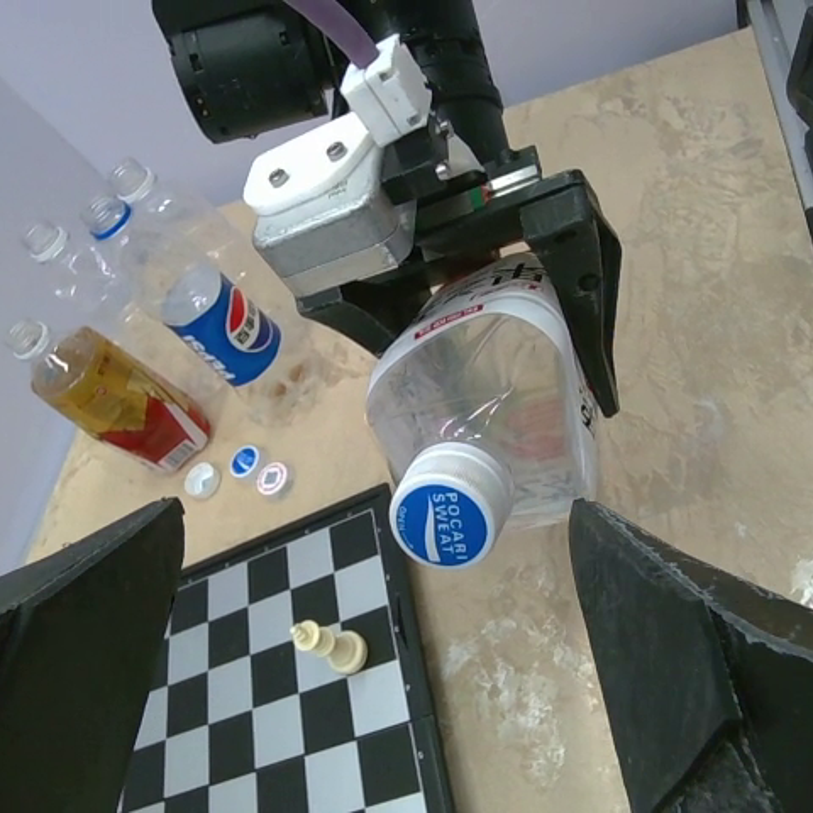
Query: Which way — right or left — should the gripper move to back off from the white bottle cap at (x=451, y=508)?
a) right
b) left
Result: b
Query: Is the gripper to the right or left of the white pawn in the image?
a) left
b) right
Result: b
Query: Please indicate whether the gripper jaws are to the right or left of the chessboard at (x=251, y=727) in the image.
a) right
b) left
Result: a
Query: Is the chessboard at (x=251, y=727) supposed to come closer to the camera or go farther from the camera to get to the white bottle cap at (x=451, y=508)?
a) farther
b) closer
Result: b
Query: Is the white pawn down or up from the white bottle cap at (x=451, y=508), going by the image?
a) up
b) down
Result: b
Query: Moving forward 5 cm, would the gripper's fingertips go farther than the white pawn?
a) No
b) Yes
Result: a
